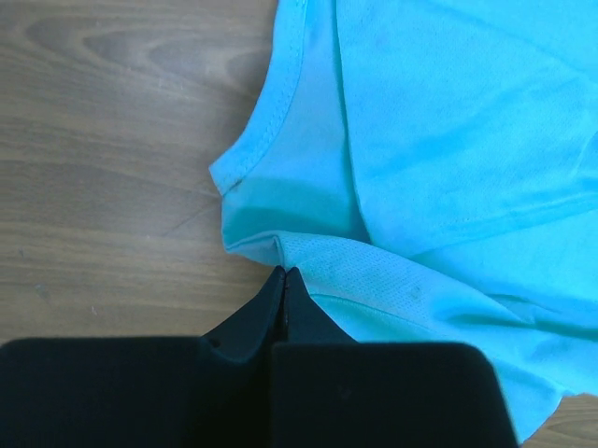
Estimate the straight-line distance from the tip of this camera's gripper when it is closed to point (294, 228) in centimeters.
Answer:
5.0

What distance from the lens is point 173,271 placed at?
7.98 inches

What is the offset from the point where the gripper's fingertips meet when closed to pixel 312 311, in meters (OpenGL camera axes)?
(0.009, -0.003, 0.053)

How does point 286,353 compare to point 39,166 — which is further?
point 39,166

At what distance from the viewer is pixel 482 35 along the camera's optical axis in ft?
0.577

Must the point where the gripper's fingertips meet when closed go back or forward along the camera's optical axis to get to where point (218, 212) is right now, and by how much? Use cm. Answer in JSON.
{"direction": "forward", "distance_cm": 4.6}

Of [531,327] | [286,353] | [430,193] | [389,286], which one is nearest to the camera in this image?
[286,353]

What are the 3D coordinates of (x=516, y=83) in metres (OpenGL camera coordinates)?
(0.109, 0.074, -0.184)

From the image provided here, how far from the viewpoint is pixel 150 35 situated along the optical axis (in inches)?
6.51

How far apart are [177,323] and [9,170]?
11.6 centimetres

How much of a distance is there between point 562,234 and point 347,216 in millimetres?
131

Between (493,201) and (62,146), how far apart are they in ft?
0.739

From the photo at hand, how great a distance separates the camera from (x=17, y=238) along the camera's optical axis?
188 mm

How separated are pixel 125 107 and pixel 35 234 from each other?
0.272 ft

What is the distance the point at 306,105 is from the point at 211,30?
5.5 centimetres

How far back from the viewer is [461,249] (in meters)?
0.210

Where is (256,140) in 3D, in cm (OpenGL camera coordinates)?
(-2.1, 4.2, -17.5)

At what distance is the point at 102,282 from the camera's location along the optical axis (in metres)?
0.200

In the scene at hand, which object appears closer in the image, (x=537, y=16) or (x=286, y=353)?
(x=286, y=353)

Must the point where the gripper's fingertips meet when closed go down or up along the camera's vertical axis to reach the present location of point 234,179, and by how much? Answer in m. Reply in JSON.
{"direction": "up", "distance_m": 0.043}

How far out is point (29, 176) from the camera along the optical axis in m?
0.179

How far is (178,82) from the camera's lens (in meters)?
0.173

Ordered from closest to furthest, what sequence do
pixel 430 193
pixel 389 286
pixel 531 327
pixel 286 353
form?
1. pixel 286 353
2. pixel 389 286
3. pixel 430 193
4. pixel 531 327

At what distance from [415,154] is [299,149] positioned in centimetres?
6.1

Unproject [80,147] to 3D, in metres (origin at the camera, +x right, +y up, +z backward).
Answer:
(-0.108, 0.040, -0.177)

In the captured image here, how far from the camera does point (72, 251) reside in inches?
7.59

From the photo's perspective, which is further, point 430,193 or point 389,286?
point 430,193
